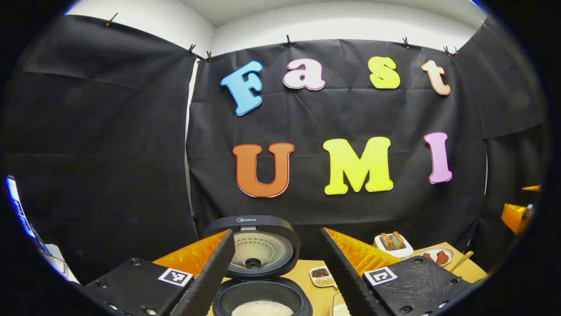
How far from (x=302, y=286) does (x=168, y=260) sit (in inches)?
22.86

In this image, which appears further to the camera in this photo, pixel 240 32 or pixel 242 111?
pixel 240 32

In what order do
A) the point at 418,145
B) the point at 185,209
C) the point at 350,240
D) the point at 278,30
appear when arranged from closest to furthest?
the point at 350,240
the point at 418,145
the point at 185,209
the point at 278,30

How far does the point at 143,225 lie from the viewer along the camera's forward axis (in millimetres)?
644

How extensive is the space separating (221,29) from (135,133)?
159.6 cm

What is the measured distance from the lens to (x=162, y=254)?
68.8 cm

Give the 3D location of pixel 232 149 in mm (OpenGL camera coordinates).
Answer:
(-255, 51, -935)

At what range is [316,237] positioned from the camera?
752mm

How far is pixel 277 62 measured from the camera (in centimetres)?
93.2

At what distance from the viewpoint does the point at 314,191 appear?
79.8 cm

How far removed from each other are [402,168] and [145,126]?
127.6 cm

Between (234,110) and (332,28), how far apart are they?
3.190ft

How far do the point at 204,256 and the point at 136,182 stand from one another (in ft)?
2.758

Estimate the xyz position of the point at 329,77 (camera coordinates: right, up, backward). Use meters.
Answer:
(0.263, 0.488, -0.864)

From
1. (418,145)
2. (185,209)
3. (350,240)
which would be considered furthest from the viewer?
(185,209)

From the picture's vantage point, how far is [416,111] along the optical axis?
714 mm

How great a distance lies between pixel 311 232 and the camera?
75.9cm

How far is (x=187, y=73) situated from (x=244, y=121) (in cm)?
55.2

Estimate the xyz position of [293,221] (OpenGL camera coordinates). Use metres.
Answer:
(0.057, -0.330, -0.787)

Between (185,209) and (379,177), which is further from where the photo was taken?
(185,209)

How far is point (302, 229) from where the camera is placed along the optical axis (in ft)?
2.525

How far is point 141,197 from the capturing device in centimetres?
67.1

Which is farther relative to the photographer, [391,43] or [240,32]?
[240,32]
